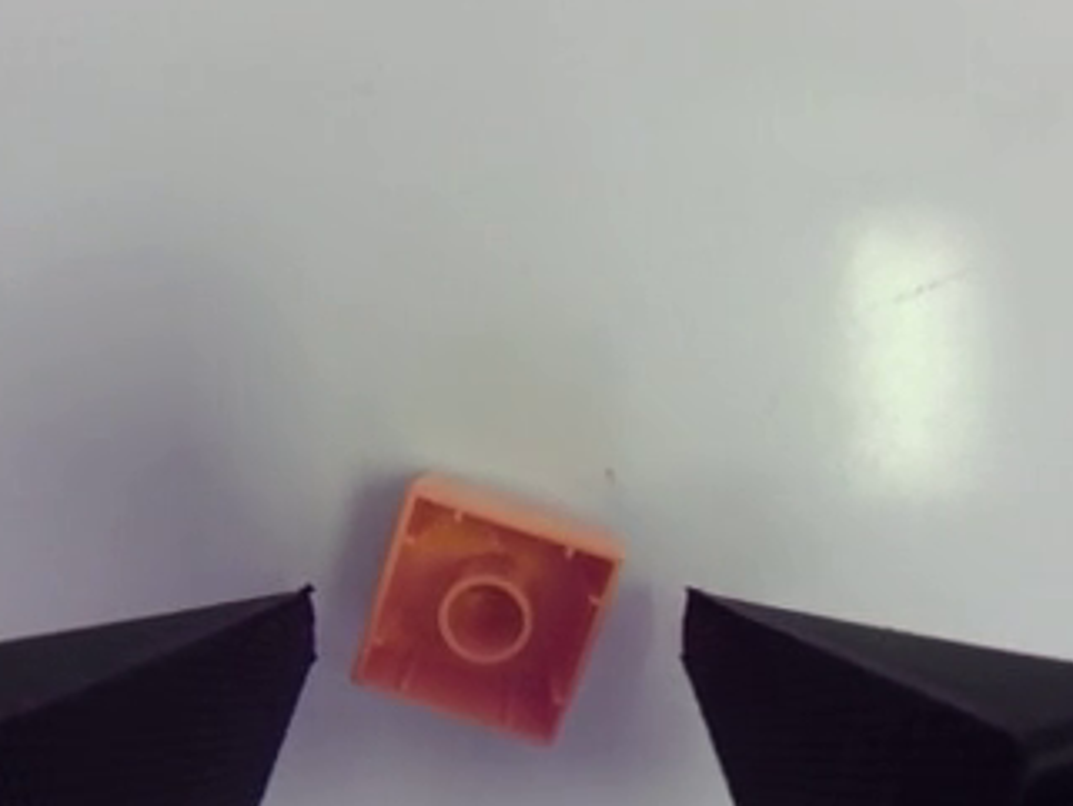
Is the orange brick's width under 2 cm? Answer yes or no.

no

